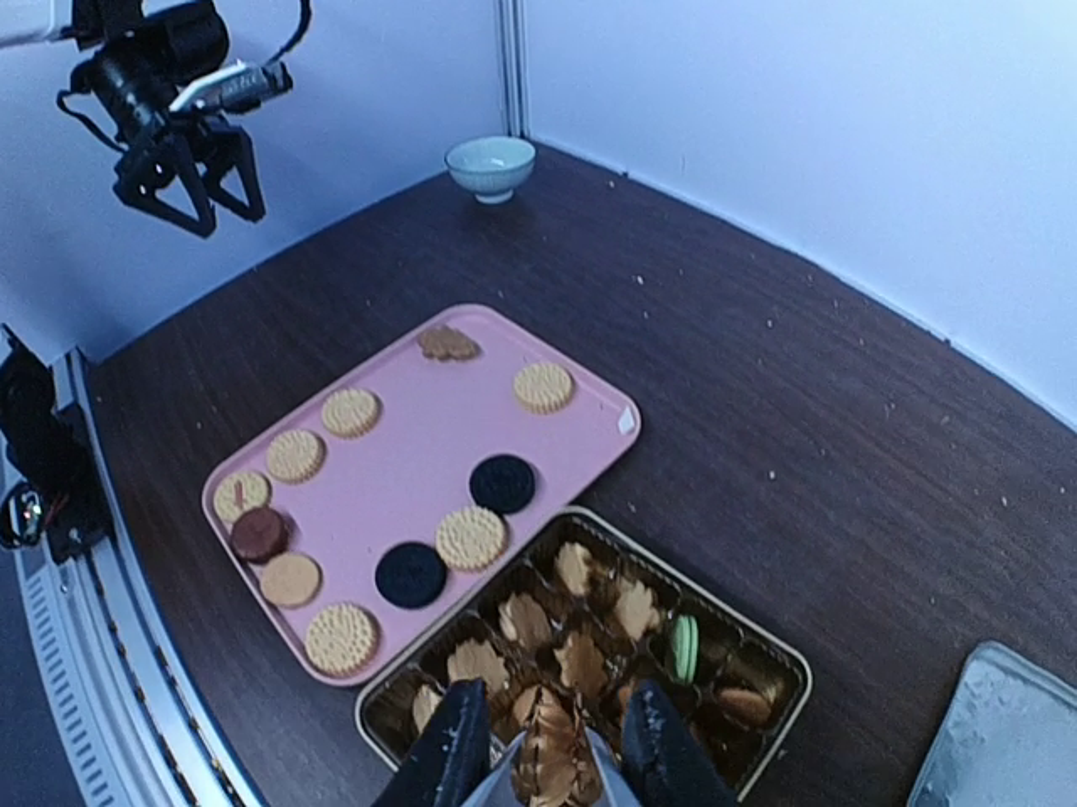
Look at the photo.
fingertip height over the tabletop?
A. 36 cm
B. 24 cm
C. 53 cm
B.
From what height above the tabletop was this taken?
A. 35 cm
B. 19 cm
A.
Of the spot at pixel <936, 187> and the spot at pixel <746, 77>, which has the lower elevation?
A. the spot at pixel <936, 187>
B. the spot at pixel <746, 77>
A.
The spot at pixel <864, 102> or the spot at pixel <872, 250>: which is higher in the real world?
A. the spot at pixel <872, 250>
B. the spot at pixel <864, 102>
B.
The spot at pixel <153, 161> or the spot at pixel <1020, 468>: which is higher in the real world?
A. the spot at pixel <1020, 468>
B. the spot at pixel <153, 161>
B.
